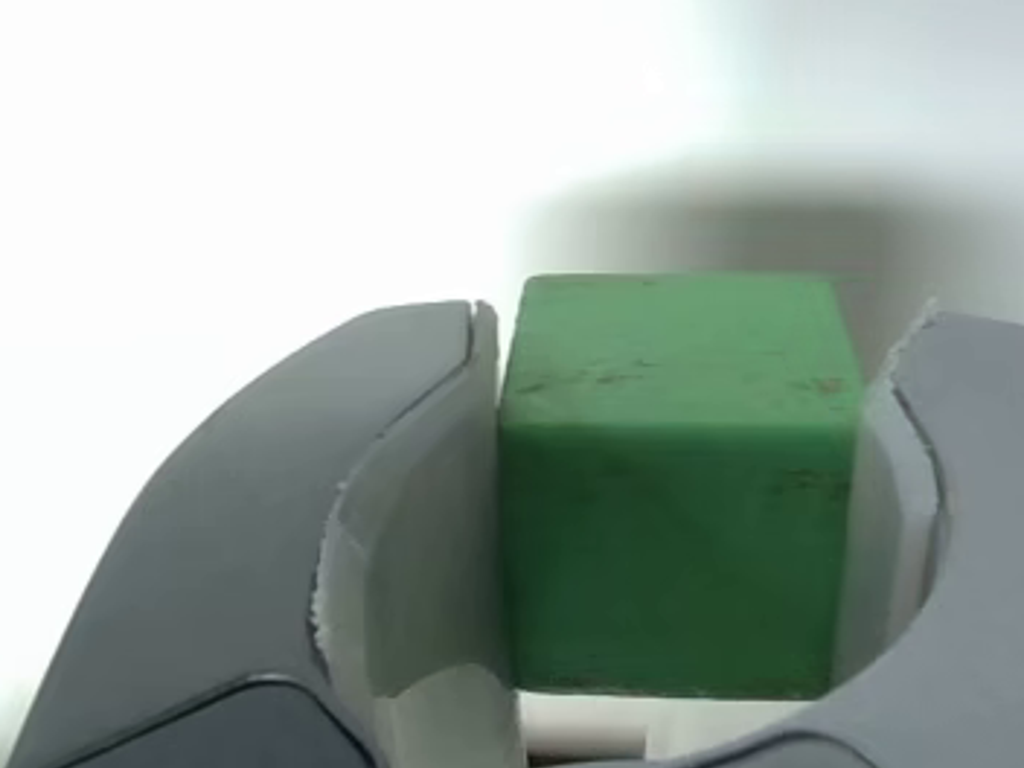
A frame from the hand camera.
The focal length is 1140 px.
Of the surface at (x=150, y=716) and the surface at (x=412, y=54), the surface at (x=412, y=54) is lower.
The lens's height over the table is 21.8 centimetres.
